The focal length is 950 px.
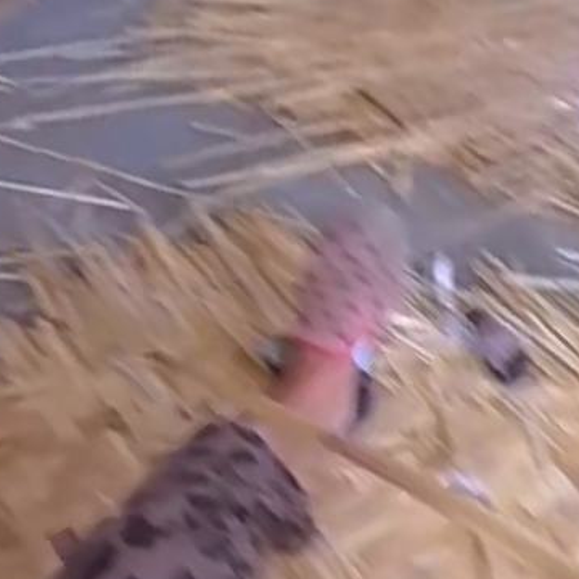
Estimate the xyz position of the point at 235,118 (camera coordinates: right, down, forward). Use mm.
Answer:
(-75, -230, 1315)

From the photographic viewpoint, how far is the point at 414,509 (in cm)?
82.9

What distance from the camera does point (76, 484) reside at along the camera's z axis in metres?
0.79

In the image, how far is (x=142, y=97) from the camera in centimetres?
125.9

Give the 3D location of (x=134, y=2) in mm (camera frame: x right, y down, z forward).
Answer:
(-244, -444, 1518)

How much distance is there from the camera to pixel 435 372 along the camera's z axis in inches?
38.14

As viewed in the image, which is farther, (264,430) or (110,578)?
(264,430)

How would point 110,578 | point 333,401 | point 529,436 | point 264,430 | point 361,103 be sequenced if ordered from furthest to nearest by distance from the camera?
1. point 361,103
2. point 529,436
3. point 333,401
4. point 264,430
5. point 110,578

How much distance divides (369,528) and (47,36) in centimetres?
94.8

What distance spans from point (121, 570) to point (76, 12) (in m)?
1.16

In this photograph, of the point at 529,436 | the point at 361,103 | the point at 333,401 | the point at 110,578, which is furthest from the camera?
the point at 361,103

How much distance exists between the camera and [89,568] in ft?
1.39

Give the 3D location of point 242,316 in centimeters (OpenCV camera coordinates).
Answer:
(-5.1, 2.9, 102.1)

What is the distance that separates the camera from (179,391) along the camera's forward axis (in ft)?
2.95

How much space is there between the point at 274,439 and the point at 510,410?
1.124ft

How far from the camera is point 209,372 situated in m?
0.94

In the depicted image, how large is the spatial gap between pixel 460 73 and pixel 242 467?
3.468 feet

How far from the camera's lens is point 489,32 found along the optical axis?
153.2cm

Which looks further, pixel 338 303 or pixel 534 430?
pixel 534 430

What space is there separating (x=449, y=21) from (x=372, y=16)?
118 mm

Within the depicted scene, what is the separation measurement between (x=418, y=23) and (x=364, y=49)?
0.340 ft

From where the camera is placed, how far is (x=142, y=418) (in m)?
0.89
